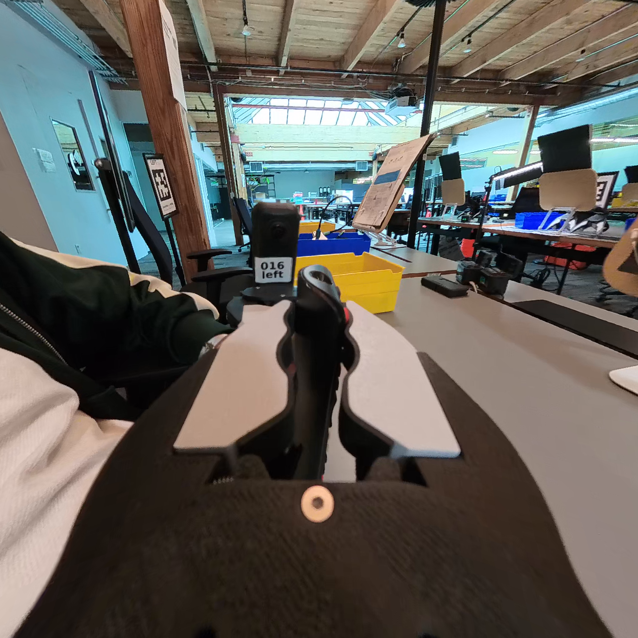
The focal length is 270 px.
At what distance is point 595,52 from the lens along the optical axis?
4.753 meters

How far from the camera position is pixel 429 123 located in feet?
4.887

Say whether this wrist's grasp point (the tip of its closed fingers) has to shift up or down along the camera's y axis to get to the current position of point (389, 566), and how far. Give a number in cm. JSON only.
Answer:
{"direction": "down", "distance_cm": 4.7}

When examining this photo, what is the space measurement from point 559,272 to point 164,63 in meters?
4.346

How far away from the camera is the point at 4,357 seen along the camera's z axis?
223 millimetres

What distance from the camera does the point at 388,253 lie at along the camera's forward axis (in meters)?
1.224

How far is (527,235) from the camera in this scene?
1.796m

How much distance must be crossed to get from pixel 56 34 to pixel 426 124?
4835 mm

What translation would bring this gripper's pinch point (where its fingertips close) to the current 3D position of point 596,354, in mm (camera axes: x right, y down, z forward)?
(454, 64, 292)

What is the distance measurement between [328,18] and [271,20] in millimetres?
842

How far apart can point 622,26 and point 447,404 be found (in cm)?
722.7

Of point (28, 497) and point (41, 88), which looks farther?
point (41, 88)

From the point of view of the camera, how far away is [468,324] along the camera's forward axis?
0.550m

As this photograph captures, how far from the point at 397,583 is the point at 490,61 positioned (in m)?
7.092

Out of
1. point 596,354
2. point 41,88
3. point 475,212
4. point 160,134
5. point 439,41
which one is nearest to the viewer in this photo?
point 596,354

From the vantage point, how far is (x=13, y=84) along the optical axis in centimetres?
280.3

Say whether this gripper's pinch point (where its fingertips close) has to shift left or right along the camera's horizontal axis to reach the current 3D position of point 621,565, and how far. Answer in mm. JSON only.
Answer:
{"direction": "right", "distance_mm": 215}

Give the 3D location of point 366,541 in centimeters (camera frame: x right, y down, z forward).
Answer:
(0.8, 3.8, 4.6)

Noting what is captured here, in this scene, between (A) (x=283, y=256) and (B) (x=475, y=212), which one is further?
(B) (x=475, y=212)

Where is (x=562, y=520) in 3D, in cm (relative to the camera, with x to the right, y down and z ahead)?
(19.7, 16.3, 21.6)

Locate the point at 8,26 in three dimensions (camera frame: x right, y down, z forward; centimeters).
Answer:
(-322.9, -303.6, 278.1)

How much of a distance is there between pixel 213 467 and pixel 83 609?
25mm

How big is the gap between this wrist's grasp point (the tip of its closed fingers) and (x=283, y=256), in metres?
0.145

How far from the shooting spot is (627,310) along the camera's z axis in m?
2.261

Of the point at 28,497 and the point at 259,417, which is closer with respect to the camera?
the point at 259,417

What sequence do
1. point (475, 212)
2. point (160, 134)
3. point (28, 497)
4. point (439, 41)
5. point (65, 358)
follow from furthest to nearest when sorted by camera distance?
point (475, 212) → point (160, 134) → point (439, 41) → point (65, 358) → point (28, 497)

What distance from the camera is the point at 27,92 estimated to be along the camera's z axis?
9.714 ft
